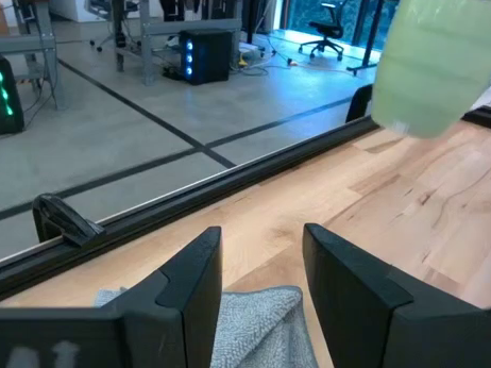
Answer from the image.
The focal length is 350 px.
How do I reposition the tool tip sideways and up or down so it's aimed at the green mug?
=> 0.146 m right, then 0.073 m up
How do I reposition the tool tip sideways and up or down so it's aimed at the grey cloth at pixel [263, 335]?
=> 0.011 m right, then 0.116 m down
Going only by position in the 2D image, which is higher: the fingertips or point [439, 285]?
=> the fingertips
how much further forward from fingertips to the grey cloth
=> 0.079 m
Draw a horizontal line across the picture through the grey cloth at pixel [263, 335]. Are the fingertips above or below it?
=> above
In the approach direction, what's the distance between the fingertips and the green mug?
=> 0.161 m
